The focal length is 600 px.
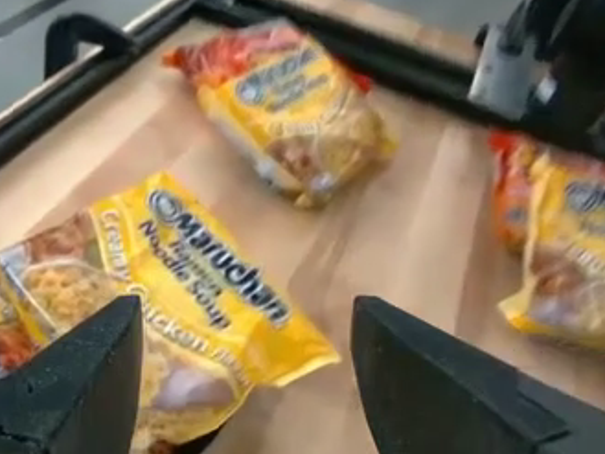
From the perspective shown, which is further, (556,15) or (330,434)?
(556,15)

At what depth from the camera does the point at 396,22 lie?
701 mm

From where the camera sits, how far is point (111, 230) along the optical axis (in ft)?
0.917

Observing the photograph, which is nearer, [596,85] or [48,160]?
[48,160]

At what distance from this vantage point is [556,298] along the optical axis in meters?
0.392

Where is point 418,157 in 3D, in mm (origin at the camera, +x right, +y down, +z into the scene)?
(94, -59, 526)

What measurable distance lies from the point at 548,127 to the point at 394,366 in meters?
0.530

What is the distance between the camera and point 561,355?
405 millimetres

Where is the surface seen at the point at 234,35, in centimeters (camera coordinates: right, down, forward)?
(-6.1, -16.9, 52.2)

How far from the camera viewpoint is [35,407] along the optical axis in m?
0.061

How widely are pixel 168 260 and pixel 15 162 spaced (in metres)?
0.186

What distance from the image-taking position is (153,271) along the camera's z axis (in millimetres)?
274

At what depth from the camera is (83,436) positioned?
0.066 m

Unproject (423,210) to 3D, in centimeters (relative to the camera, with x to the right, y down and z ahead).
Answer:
(8.9, -1.3, 47.5)

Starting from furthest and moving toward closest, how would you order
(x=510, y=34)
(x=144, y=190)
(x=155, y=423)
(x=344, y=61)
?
(x=510, y=34) → (x=344, y=61) → (x=144, y=190) → (x=155, y=423)

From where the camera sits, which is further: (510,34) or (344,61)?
(510,34)

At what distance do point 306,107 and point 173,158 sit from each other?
10.6 centimetres

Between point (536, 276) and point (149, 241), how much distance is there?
0.795ft

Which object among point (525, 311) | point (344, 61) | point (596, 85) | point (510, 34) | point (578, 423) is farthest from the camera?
point (510, 34)

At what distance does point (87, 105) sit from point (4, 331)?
243 millimetres

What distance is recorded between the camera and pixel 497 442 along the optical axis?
68mm

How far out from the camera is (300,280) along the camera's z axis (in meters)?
0.389

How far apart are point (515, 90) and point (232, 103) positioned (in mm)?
308
